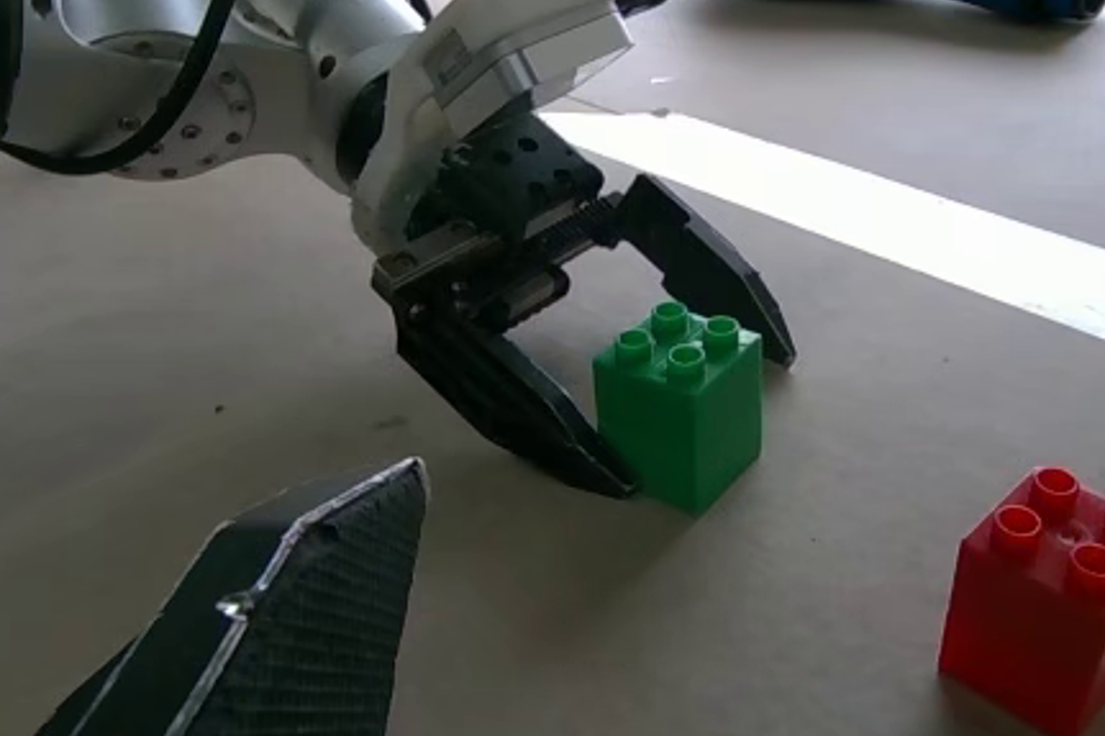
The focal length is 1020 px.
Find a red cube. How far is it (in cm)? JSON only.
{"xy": [1047, 616], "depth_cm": 18.8}
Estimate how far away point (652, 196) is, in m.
0.30
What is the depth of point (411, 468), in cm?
9.8
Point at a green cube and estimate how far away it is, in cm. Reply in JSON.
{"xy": [675, 385], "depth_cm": 24.1}
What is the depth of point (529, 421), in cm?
26.4
